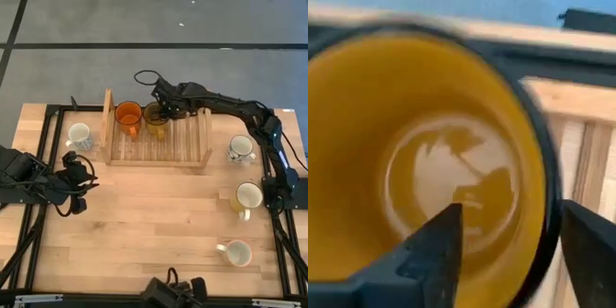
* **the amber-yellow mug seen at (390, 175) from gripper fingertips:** 3 inches.
